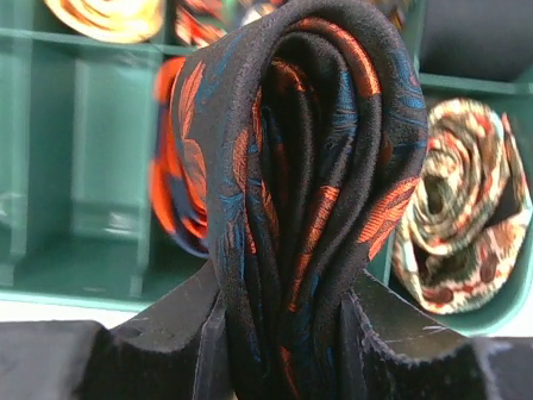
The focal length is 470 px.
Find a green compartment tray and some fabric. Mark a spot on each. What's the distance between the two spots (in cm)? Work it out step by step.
Green compartment tray: at (27, 130), depth ~ 22.2 cm
Fabric: at (462, 229), depth ~ 23.7 cm
Offset in the image plane ~ 21.8 cm
Depth offset = 23.7 - 22.2 = 1.5 cm
Distance = sqrt(offset in the image plane**2 + depth offset**2) = sqrt(21.8**2 + 1.5**2) = 21.9 cm
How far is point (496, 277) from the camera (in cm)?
22.0
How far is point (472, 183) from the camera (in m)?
0.239
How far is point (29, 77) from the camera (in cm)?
21.7
